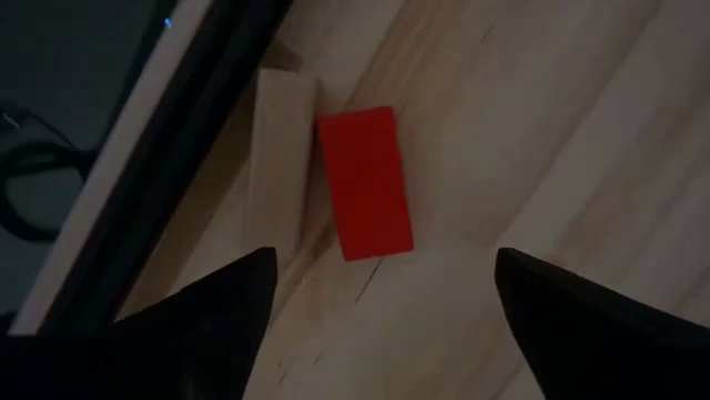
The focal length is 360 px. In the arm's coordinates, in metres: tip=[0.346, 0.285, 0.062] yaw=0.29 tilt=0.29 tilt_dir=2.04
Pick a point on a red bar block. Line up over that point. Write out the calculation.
Red bar block: pixel (366, 183)
Going straight down, the gripper lands at: (387, 243)
Gap right in the image ≈ -0.008 m
Gap up in the image ≈ 0.024 m
Image right, in the arm's axes = (cos(yaw), sin(yaw)) = (cos(0.29), sin(0.29)) = (0.958, 0.286)
Image up, in the arm's axes = (-sin(yaw), cos(yaw)) = (-0.286, 0.958)
Move = gap right * image right + gap up * image up = -0.008 * (0.958, 0.286) + 0.024 * (-0.286, 0.958) = (-0.015, 0.021) m
New position = tip + move = (0.346, 0.285) + (-0.015, 0.021) = (0.331, 0.306) m
Length of the move = sqrt((-0.015)^2 + 0.021^2) = 0.026 m
Already lined up (within 0.02 m)? 0.026 >= 0.02, so no
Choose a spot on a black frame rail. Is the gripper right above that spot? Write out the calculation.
Black frame rail: pixel (212, 99)
Going straight down, the gripper lands at: (387, 243)
Gap right in the image ≈ -0.070 m
Gap up in the image ≈ 0.059 m
Image right, in the arm's axes = (cos(yaw), sin(yaw)) = (cos(0.29), sin(0.29)) = (0.958, 0.286)
Image up, in the arm's axes = (-sin(yaw), cos(yaw)) = (-0.286, 0.958)
Move = gap right * image right + gap up * image up = -0.070 * (0.958, 0.286) + 0.059 * (-0.286, 0.958) = (-0.084, 0.037) m
New position = tip + move = (0.346, 0.285) + (-0.084, 0.037) = (0.262, 0.322) m
Length of the move = sqrt((-0.084)^2 + 0.037^2) = 0.092 m
Lined up (within 0.02 m)? 0.092 >= 0.02, so no
